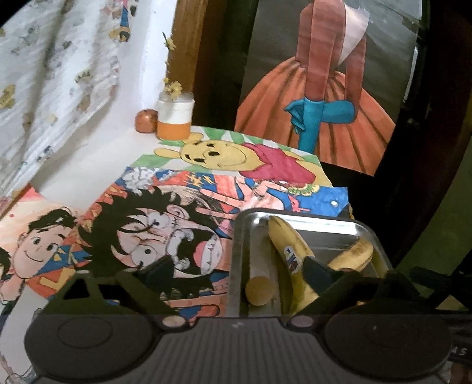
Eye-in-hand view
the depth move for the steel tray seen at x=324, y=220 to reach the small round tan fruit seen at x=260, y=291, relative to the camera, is closer
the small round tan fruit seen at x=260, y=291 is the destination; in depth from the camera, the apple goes closer
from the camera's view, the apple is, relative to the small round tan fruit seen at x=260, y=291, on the left.
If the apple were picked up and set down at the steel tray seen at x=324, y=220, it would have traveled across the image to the right.
